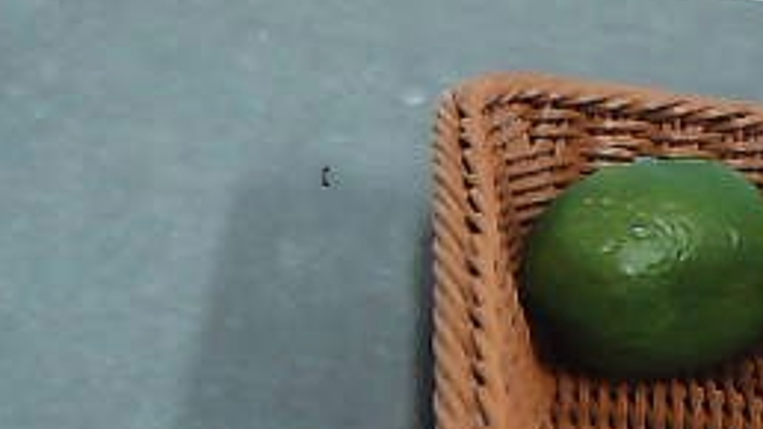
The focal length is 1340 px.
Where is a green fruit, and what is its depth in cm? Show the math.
Location: (655, 273)
Endpoints: (656, 161), (656, 374)
Size in the image = 374 - 161 = 213 px
Real size ≈ 5.6 cm
Distance = focal length × real size / size in the image = 1340 × 5.6 / 213 = 35.2 cm
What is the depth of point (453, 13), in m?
0.64
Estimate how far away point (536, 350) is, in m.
0.36
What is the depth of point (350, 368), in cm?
37.2
